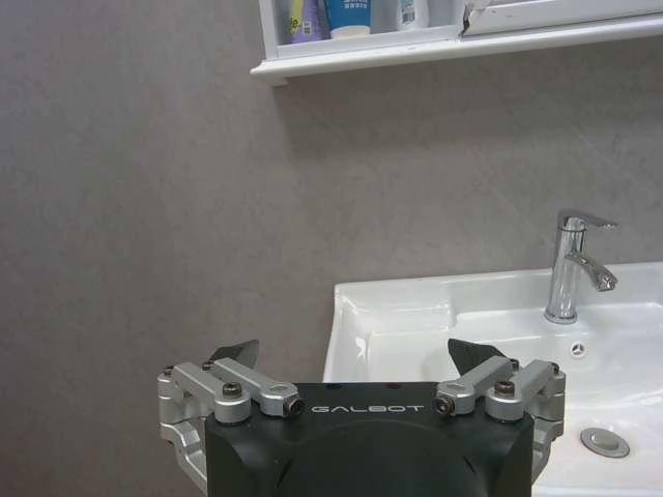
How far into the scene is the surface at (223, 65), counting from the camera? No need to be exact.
695 millimeters
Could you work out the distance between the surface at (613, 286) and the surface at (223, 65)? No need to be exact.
701 millimeters
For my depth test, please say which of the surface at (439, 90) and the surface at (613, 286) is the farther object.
the surface at (439, 90)
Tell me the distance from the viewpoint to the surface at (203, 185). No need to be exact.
760 millimeters
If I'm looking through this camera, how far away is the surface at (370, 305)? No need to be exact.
759 millimeters
